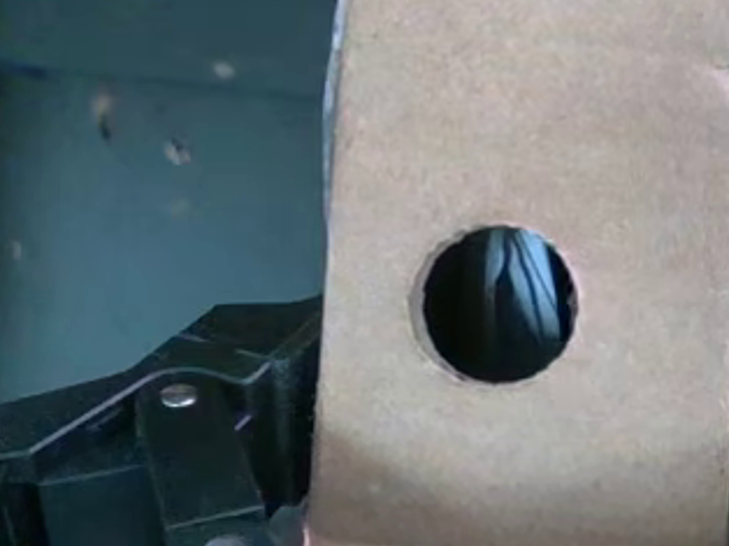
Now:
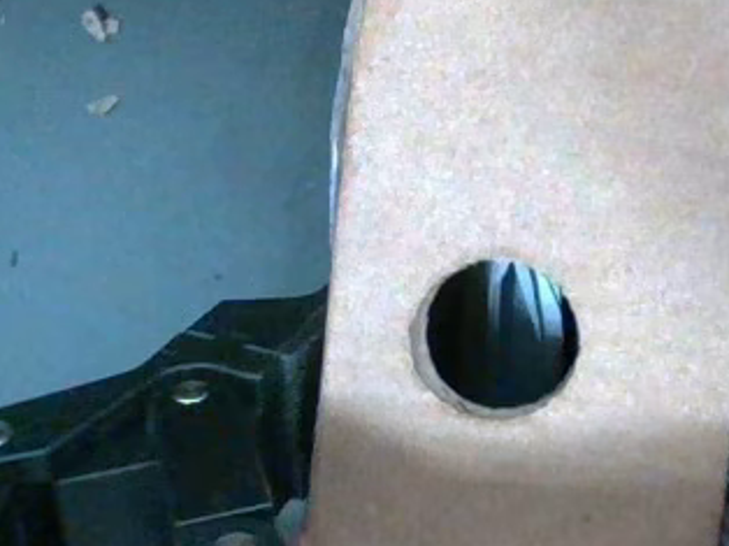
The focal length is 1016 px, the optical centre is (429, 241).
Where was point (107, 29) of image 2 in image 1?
[183, 157]
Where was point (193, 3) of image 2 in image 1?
[244, 142]
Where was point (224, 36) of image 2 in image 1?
[265, 164]
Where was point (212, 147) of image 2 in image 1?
[256, 242]
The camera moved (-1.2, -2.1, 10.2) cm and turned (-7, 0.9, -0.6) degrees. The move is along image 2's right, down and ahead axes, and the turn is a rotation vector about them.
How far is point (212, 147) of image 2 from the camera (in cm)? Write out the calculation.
Same point in image 1: (256, 242)
Lens distortion: small
Corrected for the turn = (256, 242) rotated by (7, -0.9, 0.6) degrees = (239, 115)
Shift in y = 115 − 147 = -32 px
Pixels from centre = 115 − 241 = -126 px
Depth = (focal length × move down − pixels from centre × move ahead) ÷ shift = (1016 × (-2.1) − (-126) × 10.2) ÷ (-32) = (-2133.6 − (-1285.2)) ÷ (-32) = -848.4 ÷ (-32) = 26.5 cm
